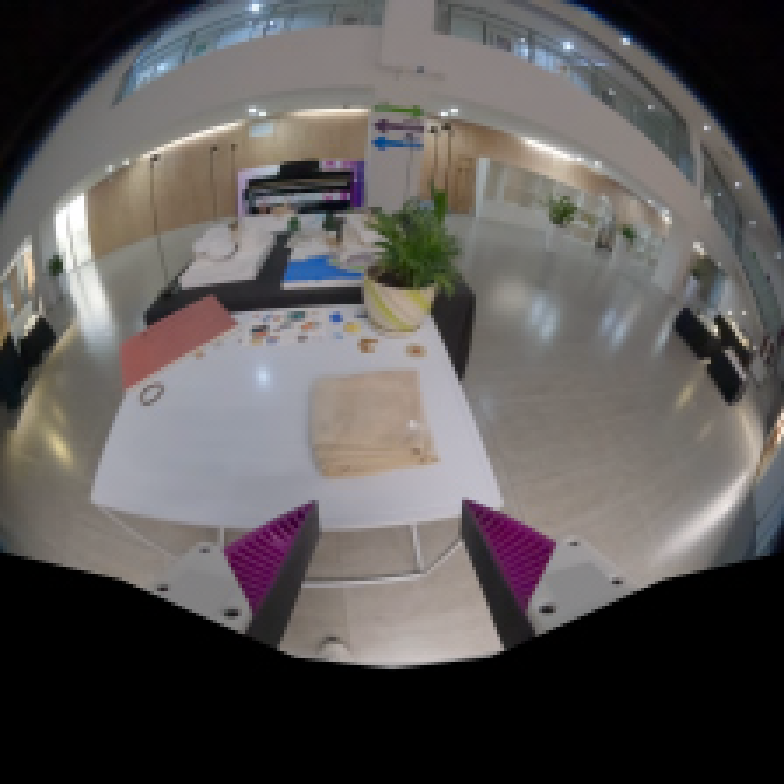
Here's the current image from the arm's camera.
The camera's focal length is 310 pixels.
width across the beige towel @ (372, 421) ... 19.9 cm
